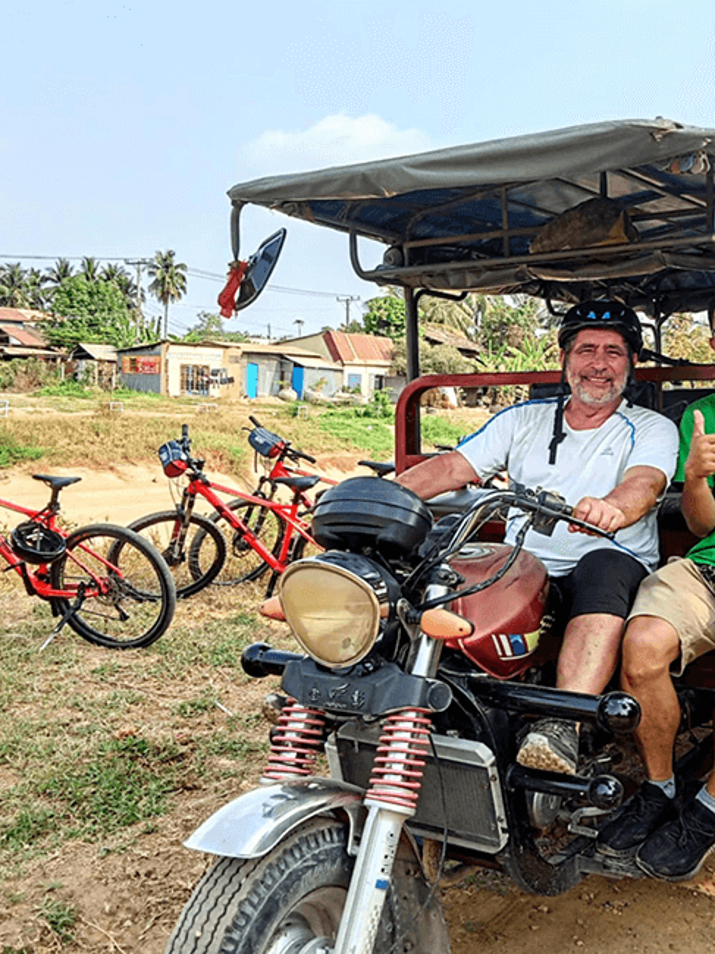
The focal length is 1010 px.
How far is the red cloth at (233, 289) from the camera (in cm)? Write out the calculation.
Opposite edges: (239, 260), (225, 318)
Physical size: about 22.8 cm
Size in the image = sqrt((239 - 225)^2 + (318 - 260)^2) = 60 px
Distance from the camera = focal length * physical size / size in the image = 1010 * 22.8 / 60 = 383.8 cm
